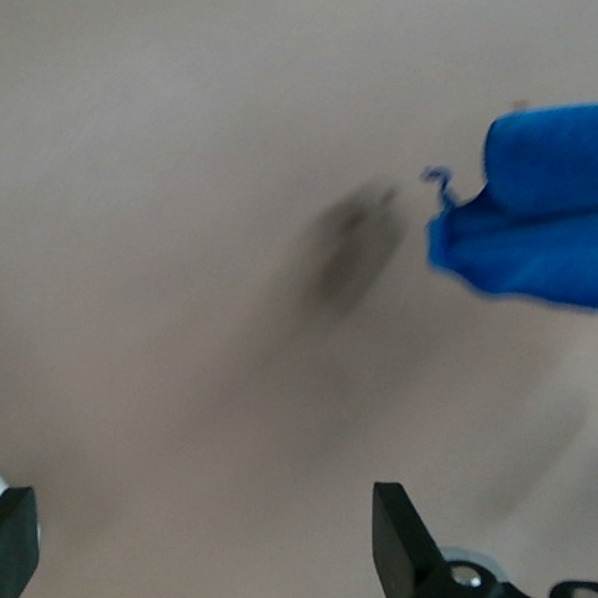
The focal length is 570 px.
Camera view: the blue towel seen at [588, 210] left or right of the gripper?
right
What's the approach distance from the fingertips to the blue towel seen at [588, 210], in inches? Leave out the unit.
9.0
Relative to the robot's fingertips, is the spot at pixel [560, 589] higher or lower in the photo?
lower
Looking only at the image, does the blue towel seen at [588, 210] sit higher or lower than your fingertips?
higher
